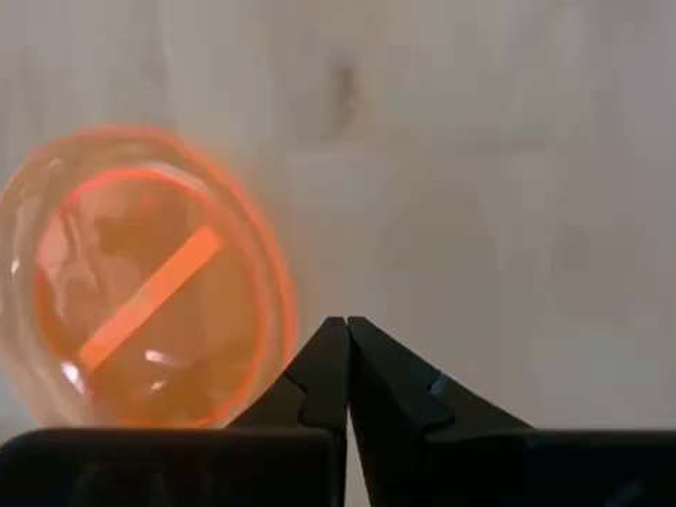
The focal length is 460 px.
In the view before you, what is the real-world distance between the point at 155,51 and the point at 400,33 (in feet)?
0.327

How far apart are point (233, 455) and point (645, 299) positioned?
160mm

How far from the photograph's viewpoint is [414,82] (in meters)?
0.161

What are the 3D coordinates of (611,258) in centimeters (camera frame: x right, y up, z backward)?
(8.8, -0.2, -15.5)

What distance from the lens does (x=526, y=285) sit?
0.162 m

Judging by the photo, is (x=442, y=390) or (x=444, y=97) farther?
(x=444, y=97)

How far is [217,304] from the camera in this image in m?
0.191

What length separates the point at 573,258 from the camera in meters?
0.157

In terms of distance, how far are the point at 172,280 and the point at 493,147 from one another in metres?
0.138

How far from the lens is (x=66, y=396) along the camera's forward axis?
220 mm

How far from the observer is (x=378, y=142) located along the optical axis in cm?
16.7

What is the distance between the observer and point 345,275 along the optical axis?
0.178 m

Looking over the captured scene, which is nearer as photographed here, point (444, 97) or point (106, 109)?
point (444, 97)

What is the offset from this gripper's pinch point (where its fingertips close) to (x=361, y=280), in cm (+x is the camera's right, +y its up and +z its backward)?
(0.7, 0.9, -6.7)

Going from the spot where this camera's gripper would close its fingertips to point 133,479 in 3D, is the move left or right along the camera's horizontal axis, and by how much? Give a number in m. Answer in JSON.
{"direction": "left", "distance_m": 0.017}

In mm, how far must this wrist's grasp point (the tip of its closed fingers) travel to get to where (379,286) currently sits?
67

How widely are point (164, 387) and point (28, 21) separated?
178 millimetres

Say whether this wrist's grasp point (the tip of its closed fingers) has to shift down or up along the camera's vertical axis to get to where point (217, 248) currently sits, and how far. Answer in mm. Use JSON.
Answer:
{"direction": "up", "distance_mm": 22}

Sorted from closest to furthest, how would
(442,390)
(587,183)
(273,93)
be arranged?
(442,390) → (587,183) → (273,93)

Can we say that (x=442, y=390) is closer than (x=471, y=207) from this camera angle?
Yes

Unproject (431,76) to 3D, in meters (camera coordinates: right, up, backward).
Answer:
(0.032, 0.060, -0.160)

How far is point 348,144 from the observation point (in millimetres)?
170

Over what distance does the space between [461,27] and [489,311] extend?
97 millimetres

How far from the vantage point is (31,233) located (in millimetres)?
212

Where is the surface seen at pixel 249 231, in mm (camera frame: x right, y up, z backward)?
(-36, 9, -184)

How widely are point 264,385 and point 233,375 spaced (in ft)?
0.048

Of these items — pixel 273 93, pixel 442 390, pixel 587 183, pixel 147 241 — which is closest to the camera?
pixel 442 390
